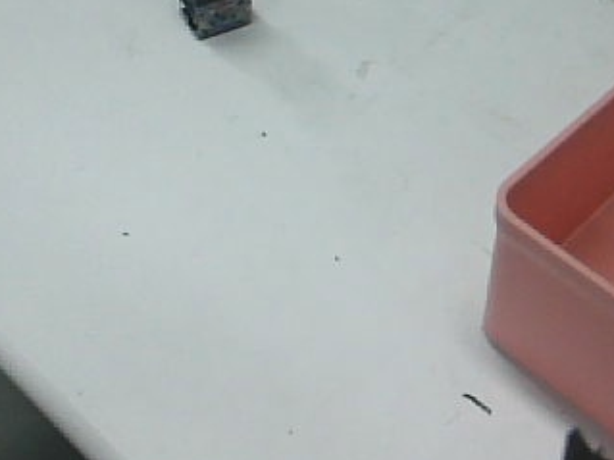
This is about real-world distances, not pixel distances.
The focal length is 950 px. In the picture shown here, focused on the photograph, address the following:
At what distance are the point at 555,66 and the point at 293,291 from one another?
218 mm

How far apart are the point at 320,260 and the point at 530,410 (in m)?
0.126

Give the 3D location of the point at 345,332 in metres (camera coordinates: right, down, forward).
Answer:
(0.019, 0.049, 0.454)

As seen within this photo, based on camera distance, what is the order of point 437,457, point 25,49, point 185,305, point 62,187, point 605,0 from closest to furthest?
point 437,457, point 185,305, point 62,187, point 25,49, point 605,0

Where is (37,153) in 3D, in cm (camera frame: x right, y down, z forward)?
(-14.2, -4.0, 51.1)

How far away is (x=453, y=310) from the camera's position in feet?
1.513

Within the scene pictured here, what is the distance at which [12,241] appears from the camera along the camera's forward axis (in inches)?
18.80

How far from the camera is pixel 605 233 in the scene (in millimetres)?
482

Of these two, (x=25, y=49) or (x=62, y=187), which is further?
(x=25, y=49)

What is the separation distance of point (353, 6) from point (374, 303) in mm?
211

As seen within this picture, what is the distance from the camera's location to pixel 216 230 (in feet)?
1.593

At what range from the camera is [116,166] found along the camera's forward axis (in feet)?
1.664

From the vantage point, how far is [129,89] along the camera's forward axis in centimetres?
54.0

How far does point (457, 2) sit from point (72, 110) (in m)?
0.240

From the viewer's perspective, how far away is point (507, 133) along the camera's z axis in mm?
528

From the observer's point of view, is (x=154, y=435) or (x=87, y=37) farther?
(x=87, y=37)

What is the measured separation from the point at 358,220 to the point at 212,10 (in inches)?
6.14

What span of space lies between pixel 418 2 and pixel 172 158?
189 millimetres

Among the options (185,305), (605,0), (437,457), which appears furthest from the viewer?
(605,0)

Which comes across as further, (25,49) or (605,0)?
(605,0)

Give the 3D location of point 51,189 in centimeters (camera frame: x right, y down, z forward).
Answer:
(-13.2, -2.1, 49.7)

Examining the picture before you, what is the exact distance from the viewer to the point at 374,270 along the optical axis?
0.475 meters

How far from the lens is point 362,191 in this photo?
504 mm
